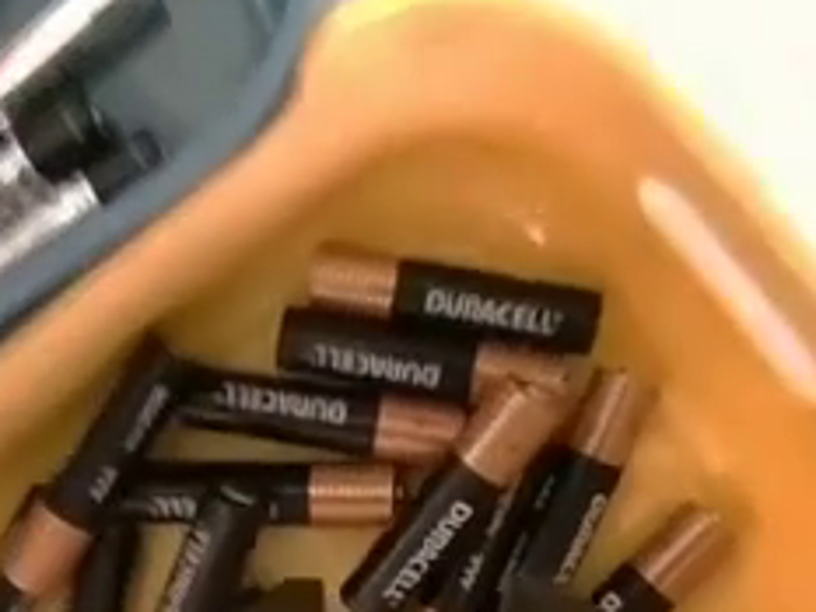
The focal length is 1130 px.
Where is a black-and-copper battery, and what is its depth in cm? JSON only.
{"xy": [408, 292], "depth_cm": 16.8}
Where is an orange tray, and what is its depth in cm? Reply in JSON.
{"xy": [478, 141], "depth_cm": 15.8}
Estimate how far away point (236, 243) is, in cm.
16.2
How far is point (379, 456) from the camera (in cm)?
17.5
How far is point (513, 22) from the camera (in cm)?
11.7
